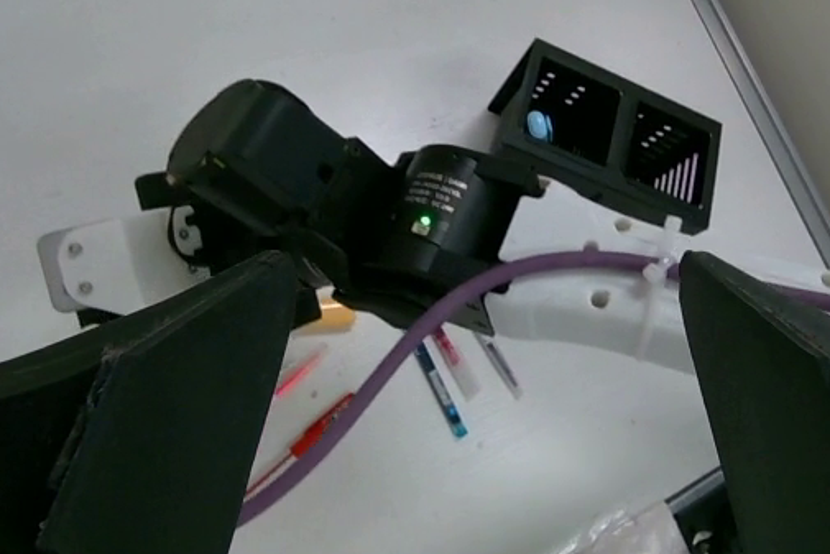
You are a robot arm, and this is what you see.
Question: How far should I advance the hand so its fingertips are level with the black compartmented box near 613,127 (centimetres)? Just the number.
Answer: 29.7

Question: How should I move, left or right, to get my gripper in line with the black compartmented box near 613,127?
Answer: right

